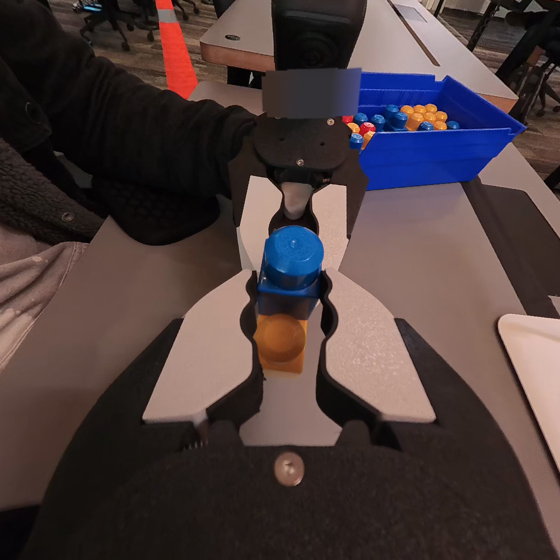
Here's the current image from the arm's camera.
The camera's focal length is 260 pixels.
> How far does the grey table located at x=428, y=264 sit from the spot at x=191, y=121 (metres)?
0.350
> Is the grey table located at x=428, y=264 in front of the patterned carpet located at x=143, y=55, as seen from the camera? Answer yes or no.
yes
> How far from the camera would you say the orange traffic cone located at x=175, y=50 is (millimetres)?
1806
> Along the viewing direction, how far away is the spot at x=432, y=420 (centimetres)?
5.9
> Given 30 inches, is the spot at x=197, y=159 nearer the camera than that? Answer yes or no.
yes
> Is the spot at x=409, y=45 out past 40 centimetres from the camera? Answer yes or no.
yes
